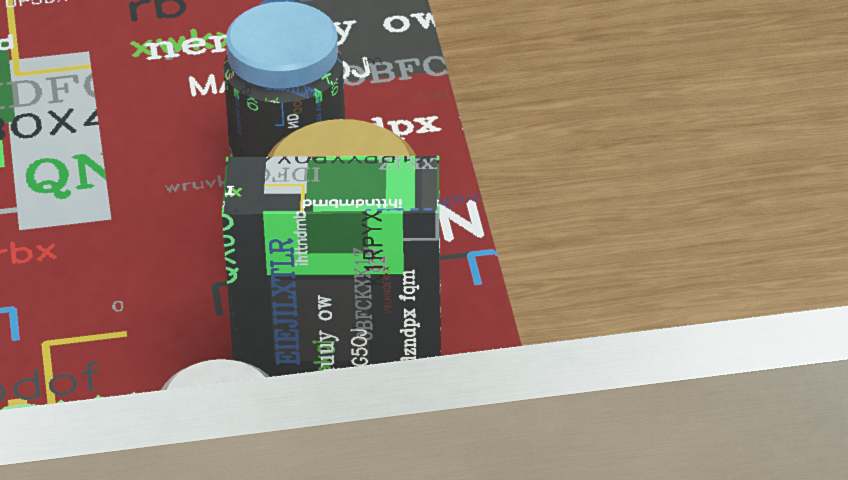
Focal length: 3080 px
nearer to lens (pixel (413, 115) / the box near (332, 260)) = The box near (332, 260).
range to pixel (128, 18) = 1.73 meters.
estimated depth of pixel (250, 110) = 1.53 meters.
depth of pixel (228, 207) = 1.36 meters.
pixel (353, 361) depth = 1.41 meters.
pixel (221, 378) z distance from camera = 1.32 meters.
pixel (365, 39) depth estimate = 1.71 meters.
